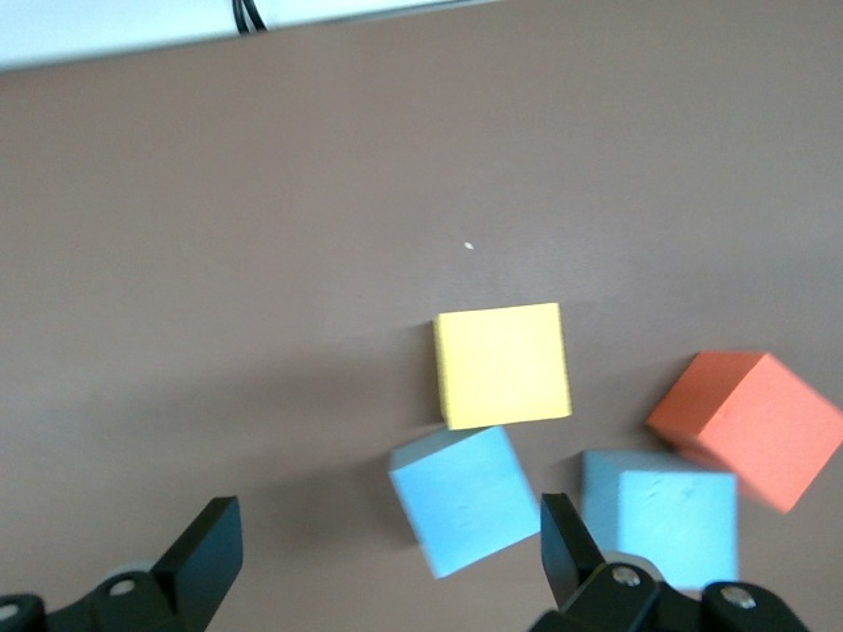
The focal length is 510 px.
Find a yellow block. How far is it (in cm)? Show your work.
Position in the image: (498, 356)
Edge pixels: (438, 373), (564, 358)
Size in pixels = √((564 - 438)² + (373 - 358)²) = 127 px
True size ≈ 6.5 cm
Depth = focal length · true size / size in pixels = 510 · 6.5 / 127 = 26.1 cm
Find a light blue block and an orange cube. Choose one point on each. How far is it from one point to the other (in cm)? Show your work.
Light blue block: pixel (461, 483), depth ≈ 26.3 cm
Orange cube: pixel (739, 414), depth ≈ 26.5 cm
Difference in the image plane ≈ 15.0 cm
Depth difference = 26.5 - 26.3 = 0.2 cm
Total distance = √(difference in the image plane² + depth difference²) = √(15.0² + 0.2²) = 15.0 cm
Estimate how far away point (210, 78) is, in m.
0.325
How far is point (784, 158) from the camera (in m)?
0.335
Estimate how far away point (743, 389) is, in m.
0.265
